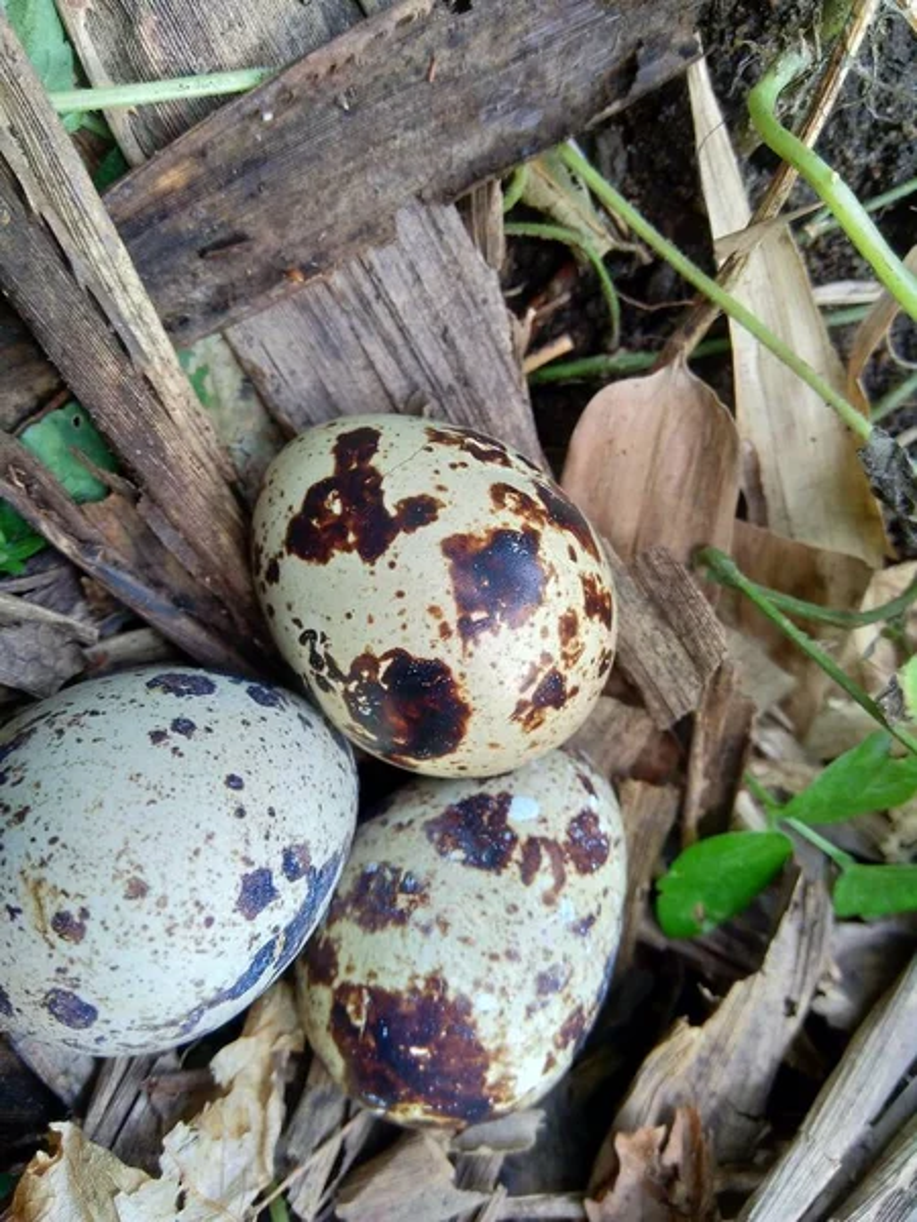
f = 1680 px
If I'm looking through this camera, how far away is the piece of bark near [394, 339]? Answer in a sentence.
Answer: The piece of bark near [394, 339] has a depth from the camera of 13.2 cm.
what's the real distance the piece of bark near [394, 339] to the curled dry leaf near [767, 385]
Answer in a sentence.
Answer: Going straight from the piece of bark near [394, 339] to the curled dry leaf near [767, 385] covers 3.2 cm.
How far is the spot at [400, 379] away from the brown speckled egg near [469, 943]? Answer in a sentence.
Answer: The straight-line distance between the spot at [400, 379] and the brown speckled egg near [469, 943] is 4.4 cm.
What is the distance between the camera and the curled dry leaf near [767, 385]? Answer in a sentence.
Answer: From the viewpoint of this photo, the curled dry leaf near [767, 385] is 14.1 cm away.
